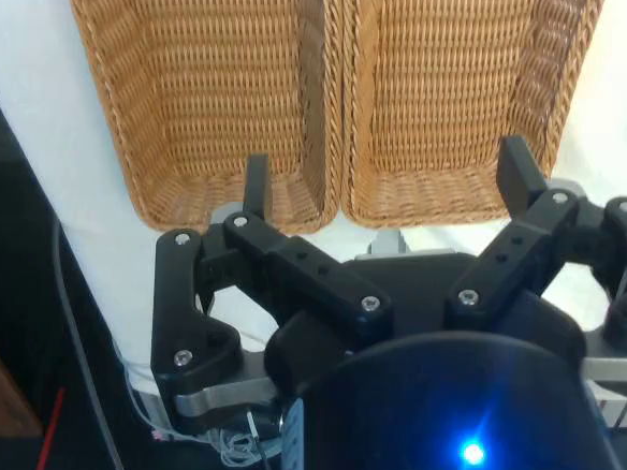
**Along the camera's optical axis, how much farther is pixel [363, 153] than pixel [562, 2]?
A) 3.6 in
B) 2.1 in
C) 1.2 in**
A

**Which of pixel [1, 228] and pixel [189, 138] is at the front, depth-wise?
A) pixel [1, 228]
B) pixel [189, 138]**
B

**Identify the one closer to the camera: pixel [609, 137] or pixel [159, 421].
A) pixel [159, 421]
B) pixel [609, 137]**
B

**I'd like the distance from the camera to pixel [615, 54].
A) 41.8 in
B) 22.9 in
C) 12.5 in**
B

